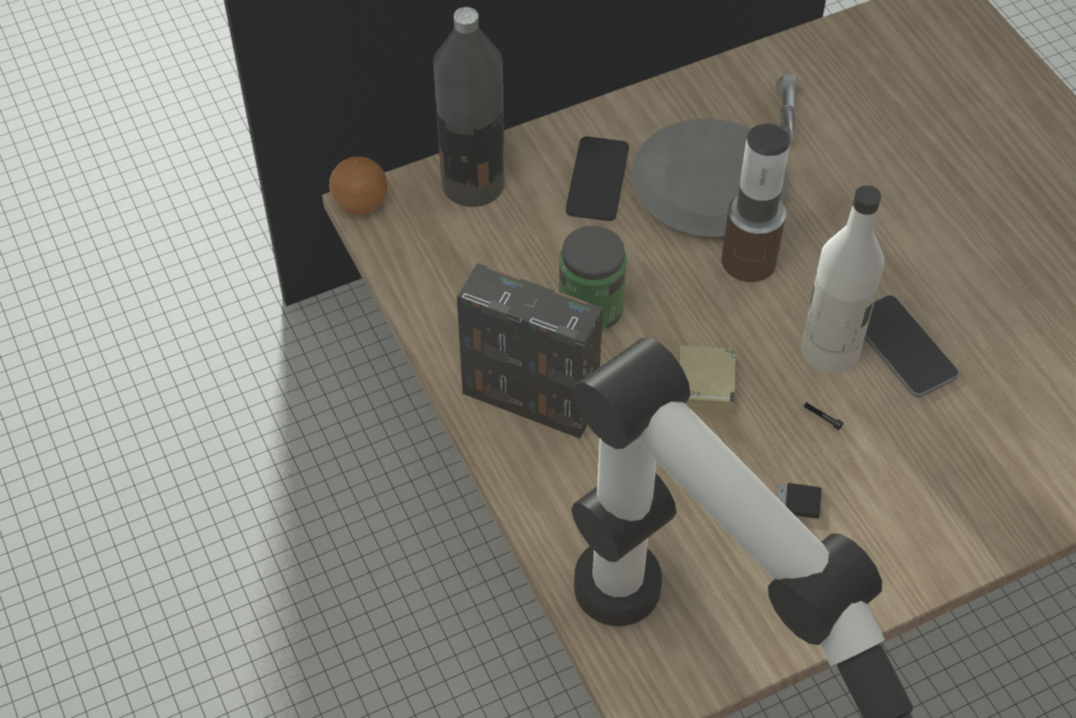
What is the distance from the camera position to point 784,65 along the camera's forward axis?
8.140ft

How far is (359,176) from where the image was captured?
2261 millimetres

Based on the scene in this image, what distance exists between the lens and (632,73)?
295.2cm

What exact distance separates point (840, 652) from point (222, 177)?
1.870 m

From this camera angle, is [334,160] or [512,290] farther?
[334,160]

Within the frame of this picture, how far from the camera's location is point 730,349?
2.150m

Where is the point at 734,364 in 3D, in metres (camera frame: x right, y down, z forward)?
(0.247, 0.007, 2.137)

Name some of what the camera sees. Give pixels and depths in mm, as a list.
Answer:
- bottle [470,113]: 2174 mm

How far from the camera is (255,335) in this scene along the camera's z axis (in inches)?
117.00

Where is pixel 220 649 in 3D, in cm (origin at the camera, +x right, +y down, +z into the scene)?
(-49.1, 44.9, 262.3)

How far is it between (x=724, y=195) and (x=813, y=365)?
300 mm

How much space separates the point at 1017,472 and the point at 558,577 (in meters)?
0.582

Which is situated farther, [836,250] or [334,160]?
[334,160]

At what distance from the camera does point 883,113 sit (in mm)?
2426

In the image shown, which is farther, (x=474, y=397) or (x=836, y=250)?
(x=474, y=397)

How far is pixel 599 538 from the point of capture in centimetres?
182.1

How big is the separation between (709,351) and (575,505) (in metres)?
0.405

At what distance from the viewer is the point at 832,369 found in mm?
2158
